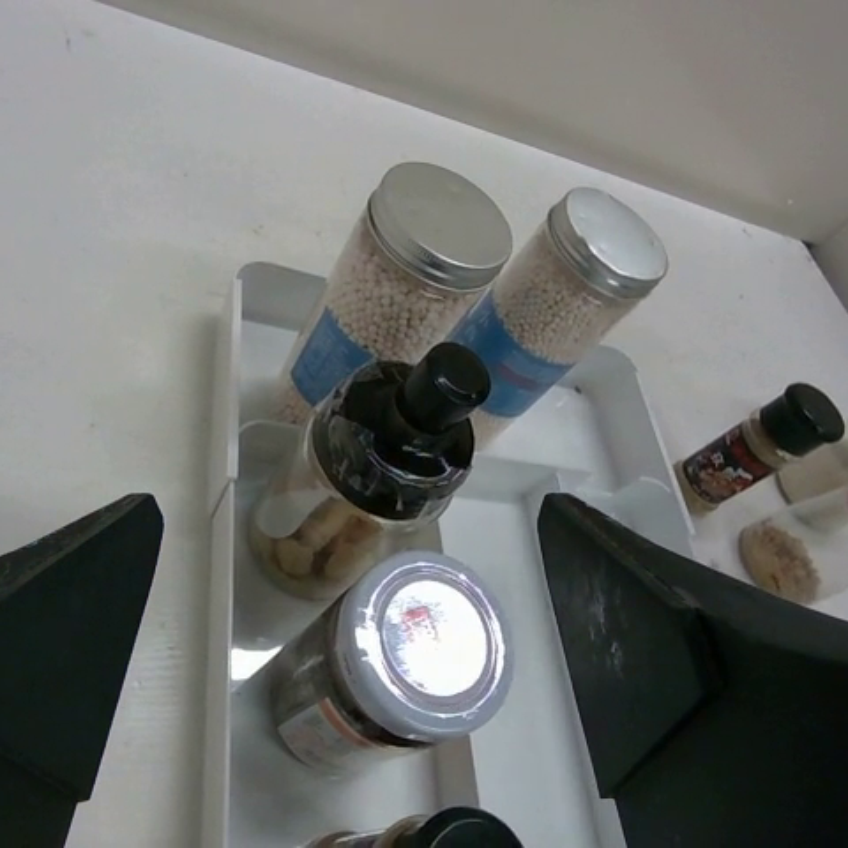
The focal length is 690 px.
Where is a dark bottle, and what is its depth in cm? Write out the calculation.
Pixel: (378, 463)
Edge pixels: (316, 409), (428, 522)
Apparent size = √((428 - 316)² + (522 - 409)²) = 159 px
Real size ≈ 5.9 cm
Distance = focal length × real size / apparent size = 690 × 5.9 / 159 = 25.6 cm
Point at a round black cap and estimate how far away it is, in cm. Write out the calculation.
Pixel: (802, 423)
Edge pixels: (776, 443), (829, 401)
Apparent size = √((829 - 776)² + (443 - 401)²) = 68 px
Real size ≈ 3.9 cm
Distance = focal length × real size / apparent size = 690 × 3.9 / 68 = 39.6 cm
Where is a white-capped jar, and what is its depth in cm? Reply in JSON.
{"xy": [426, 248], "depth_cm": 24.8}
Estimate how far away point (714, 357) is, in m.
0.59
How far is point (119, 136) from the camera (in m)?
0.44
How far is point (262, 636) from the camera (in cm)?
30.1
